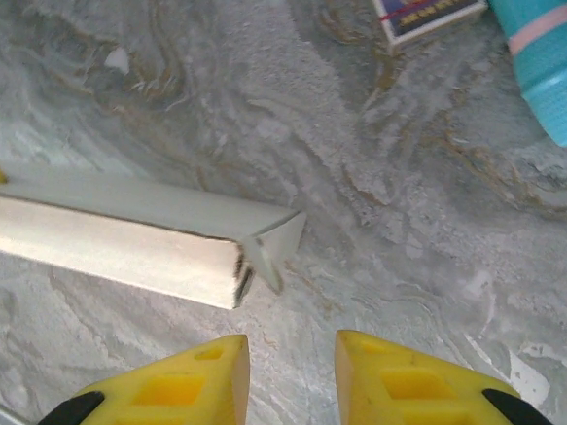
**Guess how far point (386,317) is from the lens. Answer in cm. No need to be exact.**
About 25 centimetres.

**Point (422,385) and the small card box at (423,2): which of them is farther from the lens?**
The small card box at (423,2).

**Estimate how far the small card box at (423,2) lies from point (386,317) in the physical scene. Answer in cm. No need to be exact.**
About 20 centimetres.

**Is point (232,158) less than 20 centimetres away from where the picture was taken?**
Nope.

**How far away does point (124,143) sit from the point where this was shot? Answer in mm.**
About 288 millimetres.

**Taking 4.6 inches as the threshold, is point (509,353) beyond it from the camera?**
Yep.

